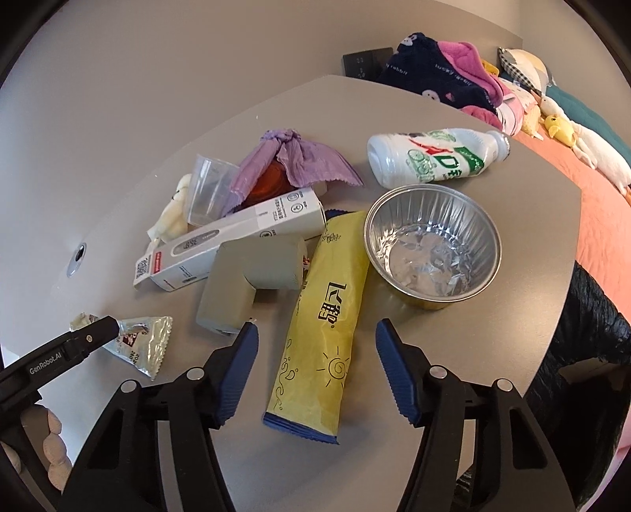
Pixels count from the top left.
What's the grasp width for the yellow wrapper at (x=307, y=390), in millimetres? It's about 35 mm across.
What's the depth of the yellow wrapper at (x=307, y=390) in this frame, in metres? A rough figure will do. It's about 0.11 m away.
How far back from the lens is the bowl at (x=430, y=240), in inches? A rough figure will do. Its depth is about 6 in.
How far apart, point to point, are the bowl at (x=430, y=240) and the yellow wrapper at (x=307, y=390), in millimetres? The distance is about 126 mm.
